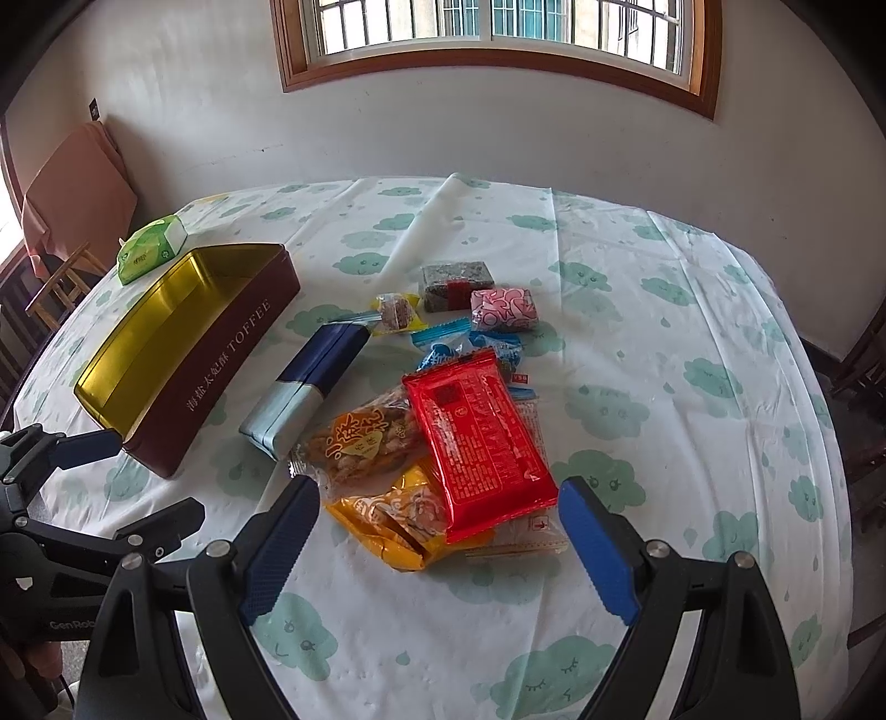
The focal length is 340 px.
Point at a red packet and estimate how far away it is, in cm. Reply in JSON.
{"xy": [496, 478], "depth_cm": 16.0}
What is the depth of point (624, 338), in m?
0.260
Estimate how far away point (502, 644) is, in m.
0.136
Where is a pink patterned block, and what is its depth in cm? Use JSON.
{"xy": [499, 308], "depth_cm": 25.0}
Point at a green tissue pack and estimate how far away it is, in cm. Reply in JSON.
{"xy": [158, 243], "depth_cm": 39.0}
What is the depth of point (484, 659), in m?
0.132
